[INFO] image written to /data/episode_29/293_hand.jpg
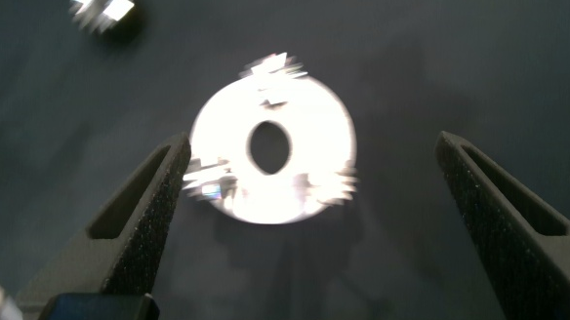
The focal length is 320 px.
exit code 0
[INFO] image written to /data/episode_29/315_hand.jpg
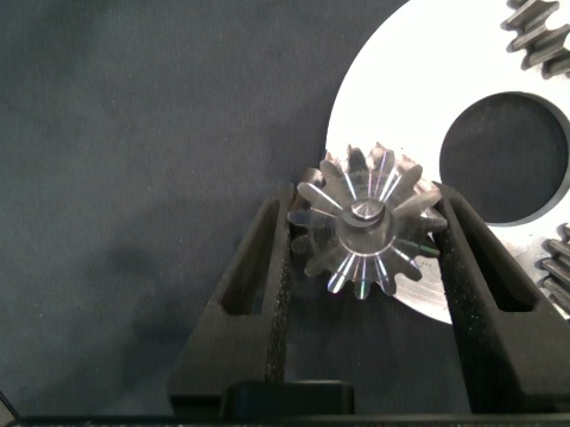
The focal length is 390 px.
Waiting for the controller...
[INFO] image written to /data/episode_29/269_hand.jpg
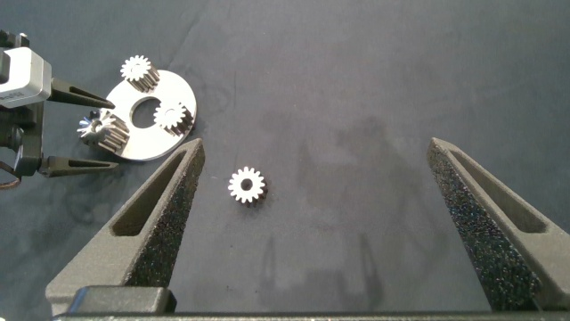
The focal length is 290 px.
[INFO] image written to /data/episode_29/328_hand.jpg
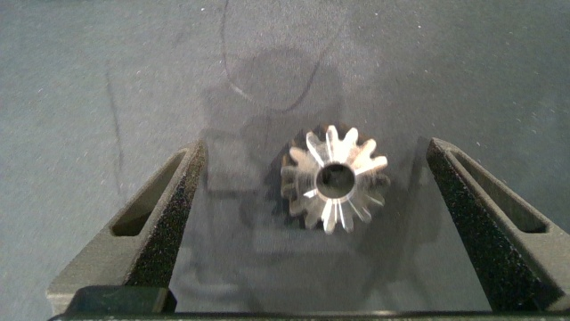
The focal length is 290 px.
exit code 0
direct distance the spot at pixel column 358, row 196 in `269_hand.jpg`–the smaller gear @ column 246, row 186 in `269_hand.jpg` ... 13 cm
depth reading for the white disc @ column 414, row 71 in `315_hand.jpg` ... 14 cm
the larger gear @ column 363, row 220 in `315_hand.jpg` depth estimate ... 10 cm
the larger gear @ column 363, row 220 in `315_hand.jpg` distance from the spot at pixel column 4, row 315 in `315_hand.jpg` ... 20 cm
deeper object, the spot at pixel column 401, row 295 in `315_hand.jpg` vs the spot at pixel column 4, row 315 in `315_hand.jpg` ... the spot at pixel column 4, row 315 in `315_hand.jpg`
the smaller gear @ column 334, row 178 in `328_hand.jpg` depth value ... 12 cm
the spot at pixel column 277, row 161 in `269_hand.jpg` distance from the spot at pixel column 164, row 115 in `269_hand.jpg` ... 16 cm
